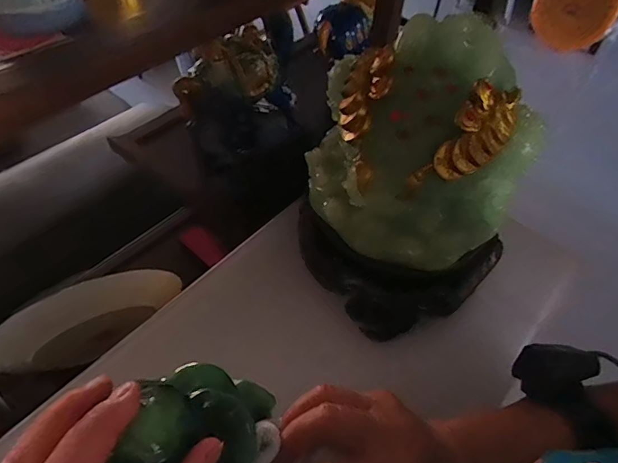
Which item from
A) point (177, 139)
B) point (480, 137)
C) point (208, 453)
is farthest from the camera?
point (177, 139)

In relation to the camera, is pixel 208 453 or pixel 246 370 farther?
pixel 246 370

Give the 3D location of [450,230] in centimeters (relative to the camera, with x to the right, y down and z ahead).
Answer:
(13.2, 0.0, 40.6)

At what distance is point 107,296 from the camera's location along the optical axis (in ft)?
1.96

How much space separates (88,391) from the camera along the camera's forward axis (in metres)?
0.20

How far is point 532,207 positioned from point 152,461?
1.49m

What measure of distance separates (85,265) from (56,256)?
8.4cm

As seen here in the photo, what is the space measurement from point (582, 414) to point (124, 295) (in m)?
0.54

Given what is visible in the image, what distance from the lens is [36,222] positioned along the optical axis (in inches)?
50.86

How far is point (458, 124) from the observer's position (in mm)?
347

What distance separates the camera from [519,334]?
0.49m

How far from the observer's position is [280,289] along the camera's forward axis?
20.54 inches

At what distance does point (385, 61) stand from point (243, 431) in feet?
0.99

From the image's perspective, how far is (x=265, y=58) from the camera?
2.025 feet

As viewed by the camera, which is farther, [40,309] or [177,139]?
[177,139]

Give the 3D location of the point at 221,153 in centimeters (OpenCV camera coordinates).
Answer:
(-13.3, -11.9, 68.4)

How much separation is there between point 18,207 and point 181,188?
31.08 inches

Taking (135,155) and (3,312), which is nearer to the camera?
(135,155)

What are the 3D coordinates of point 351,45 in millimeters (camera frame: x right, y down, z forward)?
(72, -308, 741)

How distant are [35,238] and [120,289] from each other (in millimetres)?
896

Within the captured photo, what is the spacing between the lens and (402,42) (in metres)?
0.40

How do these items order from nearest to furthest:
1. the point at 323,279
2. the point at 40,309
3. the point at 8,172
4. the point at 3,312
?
1. the point at 323,279
2. the point at 40,309
3. the point at 8,172
4. the point at 3,312

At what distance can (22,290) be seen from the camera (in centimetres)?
136.2
